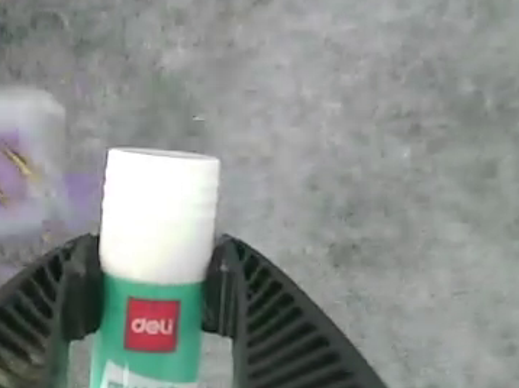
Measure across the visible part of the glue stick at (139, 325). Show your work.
Actual size ≈ 1.8 cm
Opposite edges: (102, 322), (198, 330)
Size in pixels = √((198 - 102)² + (330 - 322)²) = 96 px
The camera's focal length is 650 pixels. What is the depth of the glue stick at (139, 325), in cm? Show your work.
Depth = focal length · actual size / size in pixels = 650 · 1.8 / 96 = 12.2 cm
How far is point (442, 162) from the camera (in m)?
0.228
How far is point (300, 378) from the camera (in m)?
0.094
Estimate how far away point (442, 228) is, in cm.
22.5
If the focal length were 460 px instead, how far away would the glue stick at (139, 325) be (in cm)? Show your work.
Depth = focal length · actual size / size in pixels = 460 · 1.8 / 96 = 8.6 cm
